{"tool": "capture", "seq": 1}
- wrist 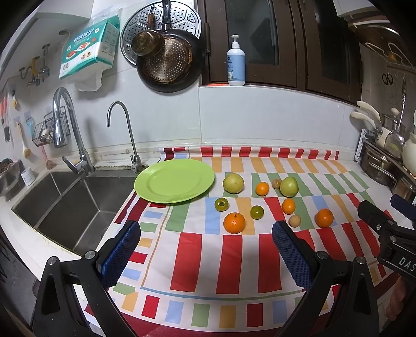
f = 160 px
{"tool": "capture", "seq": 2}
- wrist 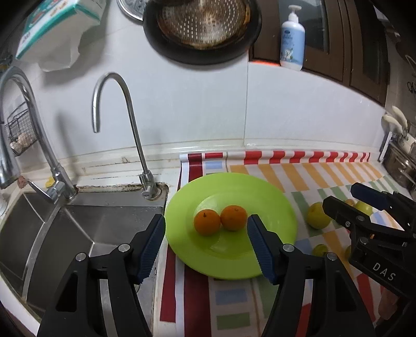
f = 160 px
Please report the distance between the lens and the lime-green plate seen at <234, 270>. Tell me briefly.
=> Its depth is about 17.9 centimetres.
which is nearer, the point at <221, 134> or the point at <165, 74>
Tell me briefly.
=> The point at <165, 74>, it seems.
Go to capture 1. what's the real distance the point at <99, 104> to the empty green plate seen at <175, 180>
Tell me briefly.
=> About 47.0 centimetres apart.
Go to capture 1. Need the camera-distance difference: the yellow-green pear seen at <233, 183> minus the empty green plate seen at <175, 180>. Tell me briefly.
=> Around -7.2 centimetres, I think.
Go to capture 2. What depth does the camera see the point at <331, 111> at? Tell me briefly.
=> It's roughly 31.9 centimetres from the lens.
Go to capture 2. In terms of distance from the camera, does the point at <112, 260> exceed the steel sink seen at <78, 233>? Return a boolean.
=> false
